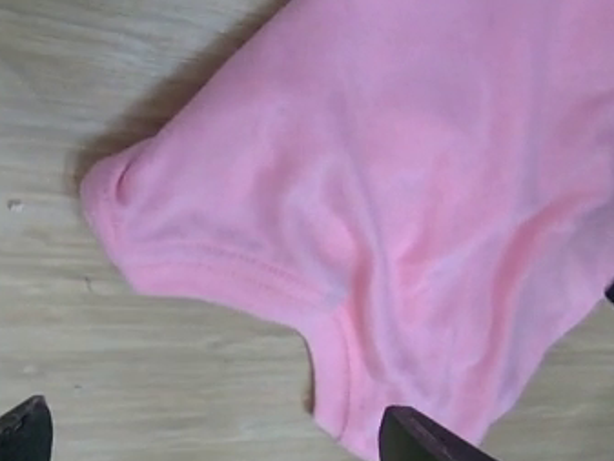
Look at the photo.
lateral correction for the cloth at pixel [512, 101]: right
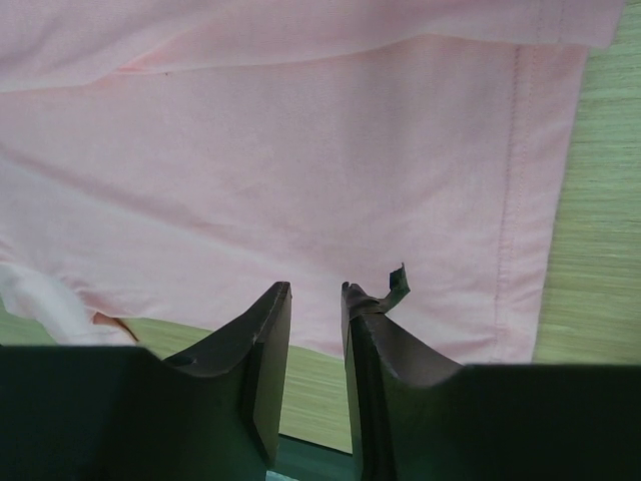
lateral correction for the pink t-shirt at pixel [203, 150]: left
